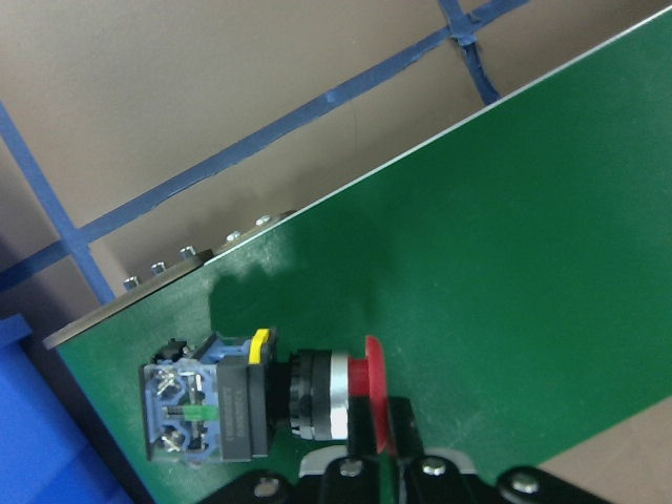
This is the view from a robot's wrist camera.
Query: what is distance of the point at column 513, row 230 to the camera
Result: 0.206 m
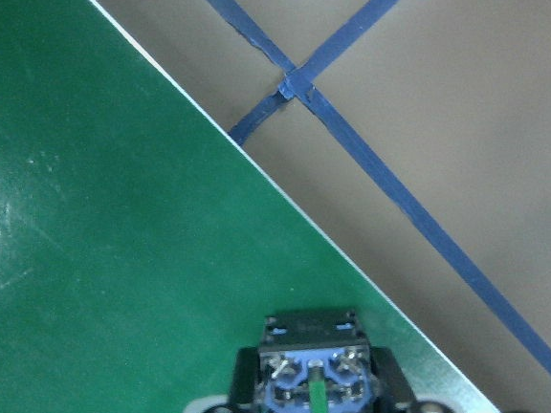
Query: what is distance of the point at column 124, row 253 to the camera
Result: 0.159 m
